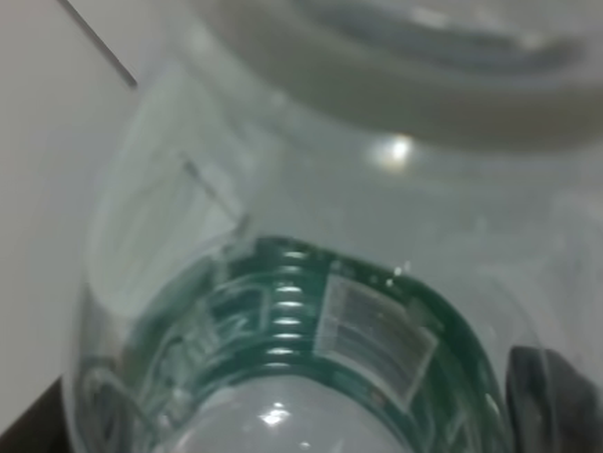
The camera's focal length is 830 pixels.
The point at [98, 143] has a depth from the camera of 320 mm.
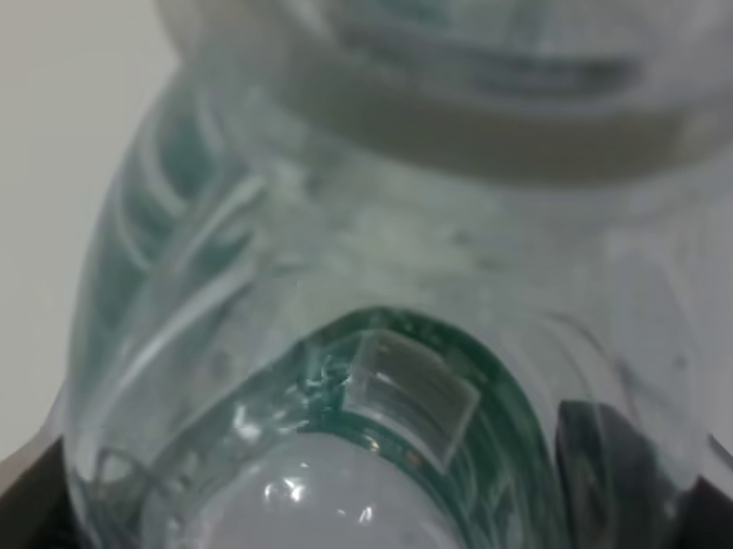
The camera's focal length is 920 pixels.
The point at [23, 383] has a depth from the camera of 467 mm.
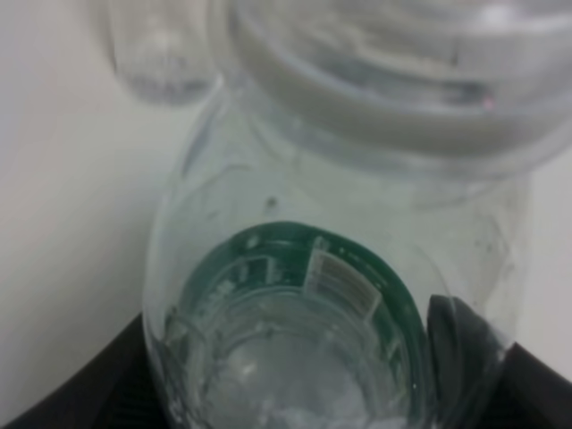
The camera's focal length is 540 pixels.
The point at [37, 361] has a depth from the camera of 184 mm.
